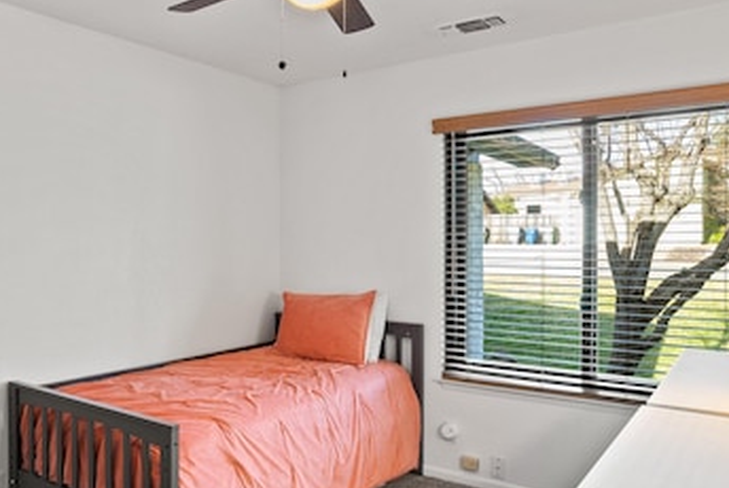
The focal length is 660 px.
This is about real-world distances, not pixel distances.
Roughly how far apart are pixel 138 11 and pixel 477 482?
2.95 metres

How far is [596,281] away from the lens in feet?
11.7

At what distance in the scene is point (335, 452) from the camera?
10.0 feet

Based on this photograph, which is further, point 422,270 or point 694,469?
point 422,270

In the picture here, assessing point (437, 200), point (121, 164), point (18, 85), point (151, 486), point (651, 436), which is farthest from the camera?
point (437, 200)

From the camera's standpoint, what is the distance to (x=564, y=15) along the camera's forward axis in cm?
327

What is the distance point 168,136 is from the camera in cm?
354

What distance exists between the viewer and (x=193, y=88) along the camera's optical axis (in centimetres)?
372

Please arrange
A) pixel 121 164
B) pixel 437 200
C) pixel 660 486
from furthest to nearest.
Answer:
pixel 437 200
pixel 121 164
pixel 660 486

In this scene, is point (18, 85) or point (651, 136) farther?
point (651, 136)

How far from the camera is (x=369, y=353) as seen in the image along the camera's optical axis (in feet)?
12.3

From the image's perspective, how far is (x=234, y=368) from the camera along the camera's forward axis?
3454 millimetres

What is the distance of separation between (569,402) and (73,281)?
2522mm

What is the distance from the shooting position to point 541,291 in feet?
12.1

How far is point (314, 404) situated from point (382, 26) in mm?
1821

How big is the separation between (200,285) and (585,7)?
238 centimetres

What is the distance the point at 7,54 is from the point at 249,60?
1.39 metres

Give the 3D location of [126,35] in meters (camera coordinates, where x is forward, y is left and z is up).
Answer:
(3.18, 1.20, 1.05)

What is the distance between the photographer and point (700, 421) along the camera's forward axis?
6.38 feet

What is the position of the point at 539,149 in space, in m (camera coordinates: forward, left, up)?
(3.69, -0.88, 0.49)

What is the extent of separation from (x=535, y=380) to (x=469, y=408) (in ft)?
1.22

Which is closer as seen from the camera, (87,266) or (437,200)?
(87,266)

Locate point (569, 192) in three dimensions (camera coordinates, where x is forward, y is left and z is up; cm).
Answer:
(363, -101, 26)
